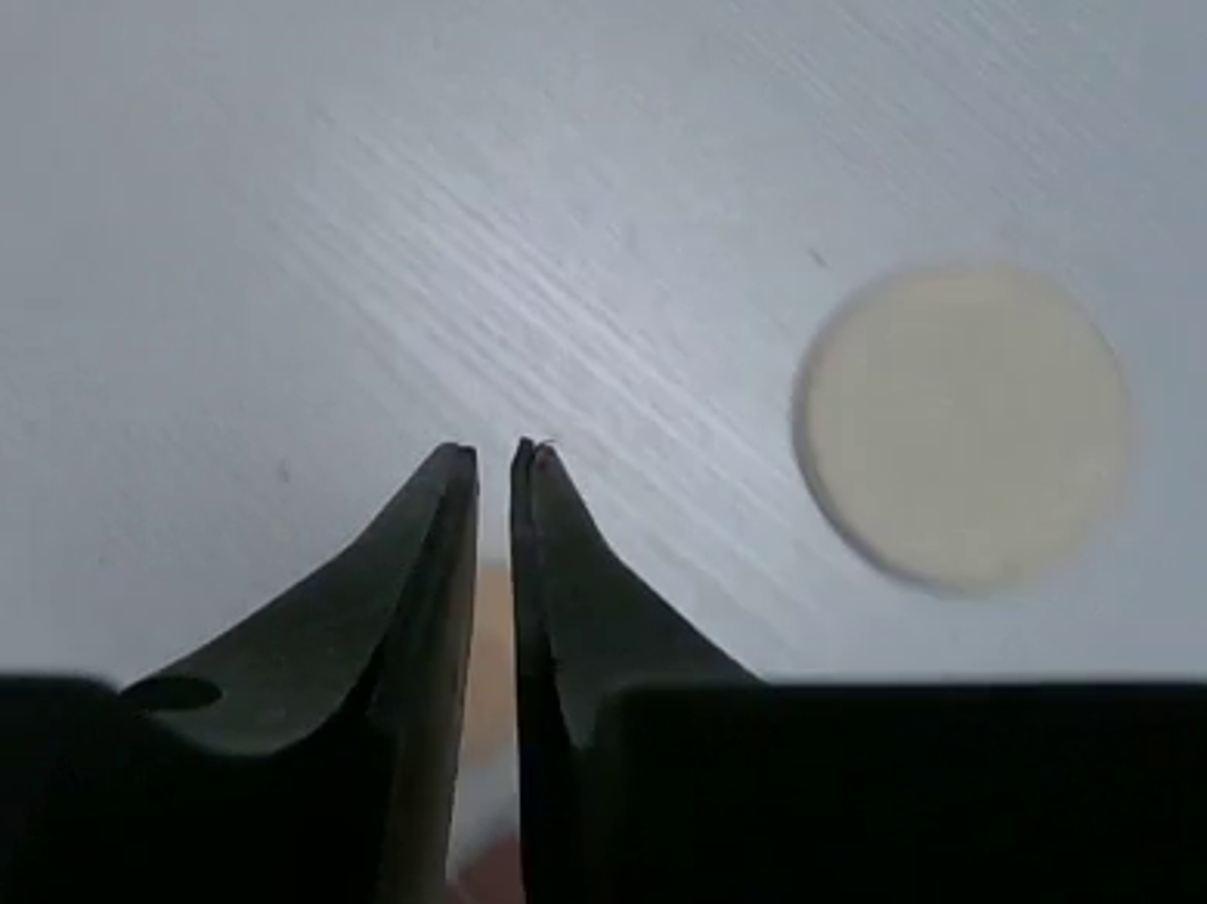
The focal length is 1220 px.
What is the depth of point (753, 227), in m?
0.34
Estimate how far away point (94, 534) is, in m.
0.33
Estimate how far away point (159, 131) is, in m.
0.35
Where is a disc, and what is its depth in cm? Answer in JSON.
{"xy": [964, 425], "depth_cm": 32.5}
